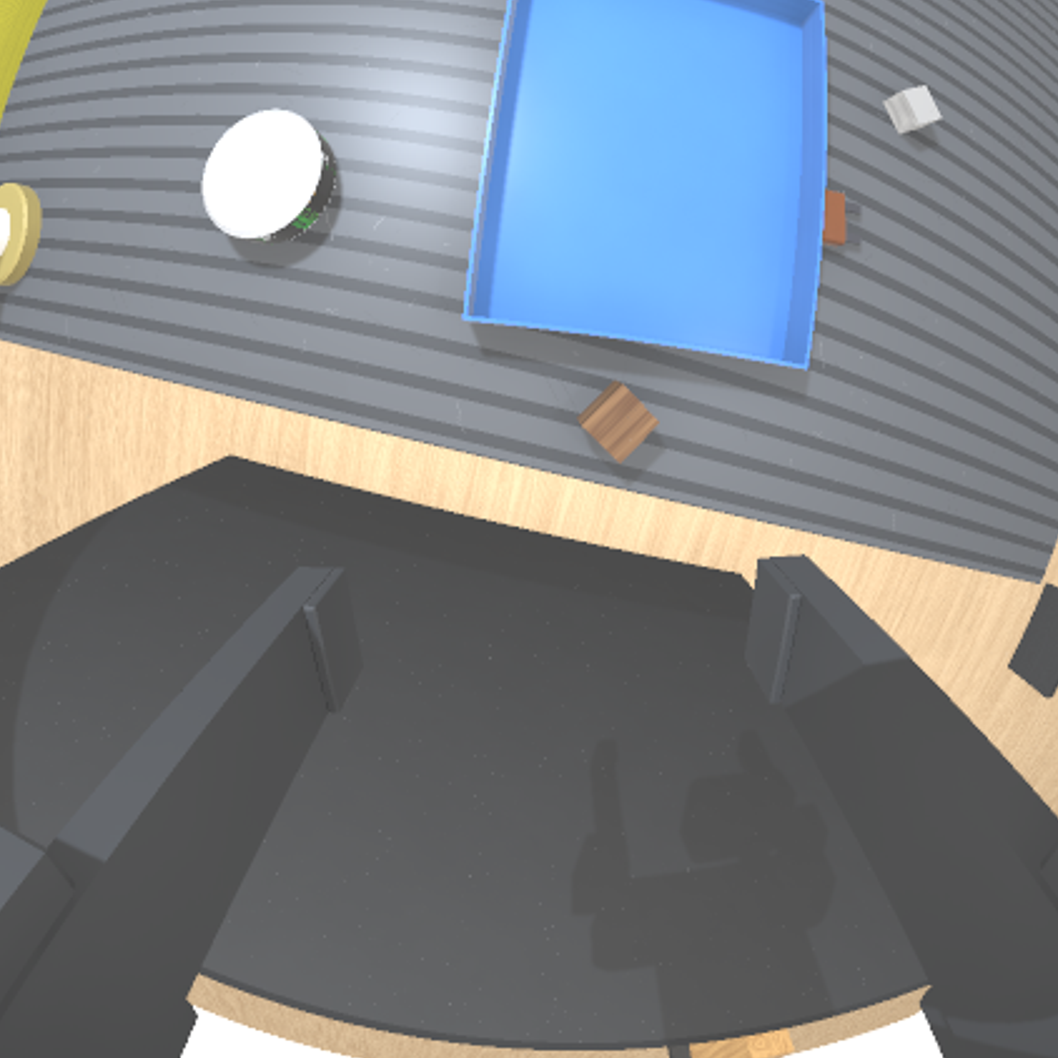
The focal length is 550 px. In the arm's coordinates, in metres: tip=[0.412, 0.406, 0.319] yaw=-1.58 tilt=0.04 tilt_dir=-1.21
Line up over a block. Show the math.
Block: pixel (618, 419)
Going straight down, the gripper lands at: (534, 421)
Offset right in the picture ≈ 0.047 m
Offset up in the picture ≈ 0.003 m
Picture right, in the arm's axes = (cos(yaw), sin(yaw)) = (cos(-1.58), sin(-1.58)) = (-0.009, -1.000)
Picture up, in the arm's axes = (-sin(yaw), cos(yaw)) = (1.000, -0.009)
Move = offset right × picture right + offset up × picture up = 0.047 × (-0.009, -1.000) + 0.003 × (1.000, -0.009) = (0.003, -0.047) m
Goal = tip + move = (0.412, 0.406) + (0.003, -0.047) = (0.415, 0.359) m
Length of the move = √(0.003² + (-0.047)²) = 0.047 m
Lined up before moving (within 0.02 m)? 0.047 ≥ 0.02, so no
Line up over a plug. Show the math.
Plug: pixel (836, 219)
Going straight down, the gripper lands at: (534, 421)
Offset right in the picture ≈ 0.201 m
Offset up in the picture ≈ 0.133 m
Picture right, in the arm's axes = (cos(yaw), sin(yaw)) = (cos(-1.58), sin(-1.58)) = (-0.009, -1.000)
Picture up, in the arm's axes = (-sin(yaw), cos(yaw)) = (1.000, -0.009)
Move = offset right × picture right + offset up × picture up = 0.201 × (-0.009, -1.000) + 0.133 × (1.000, -0.009) = (0.131, -0.202) m
Goal = tip + move = (0.412, 0.406) + (0.131, -0.202) = (0.543, 0.204) m
Length of the move = √(0.131² + (-0.202)²) = 0.241 m
Lined up before moving (within 0.02 m)? 0.241 ≥ 0.02, so no
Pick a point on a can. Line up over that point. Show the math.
Can: pixel (269, 176)
Going straight down, the gripper lands at: (534, 421)
Offset right in the picture ≈ -0.154 m
Offset up in the picture ≈ 0.161 m
Picture right, in the arm's axes = (cos(yaw), sin(yaw)) = (cos(-1.58), sin(-1.58)) = (-0.009, -1.000)
Picture up, in the arm's axes = (-sin(yaw), cos(yaw)) = (1.000, -0.009)
Move = offset right × picture right + offset up × picture up = -0.154 × (-0.009, -1.000) + 0.161 × (1.000, -0.009) = (0.162, 0.153) m
Goal = tip + move = (0.412, 0.406) + (0.162, 0.153) = (0.574, 0.559) m
Length of the move = √(0.162² + 0.153²) = 0.223 m
Lined up before moving (within 0.02 m)? 0.223 ≥ 0.02, so no
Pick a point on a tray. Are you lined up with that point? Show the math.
Tray: pixel (653, 156)
Going straight down, the gripper lands at: (534, 421)
Offset right in the picture ≈ 0.078 m
Offset up in the picture ≈ 0.168 m
Picture right, in the arm's axes = (cos(yaw), sin(yaw)) = (cos(-1.58), sin(-1.58)) = (-0.009, -1.000)
Picture up, in the arm's axes = (-sin(yaw), cos(yaw)) = (1.000, -0.009)
Move = offset right × picture right + offset up × picture up = 0.078 × (-0.009, -1.000) + 0.168 × (1.000, -0.009) = (0.167, -0.080) m
Goal = tip + move = (0.412, 0.406) + (0.167, -0.080) = (0.579, 0.326) m
Length of the move = √(0.167² + (-0.080)²) = 0.185 m
Lined up (within 0.02 m)? 0.185 ≥ 0.02, so no
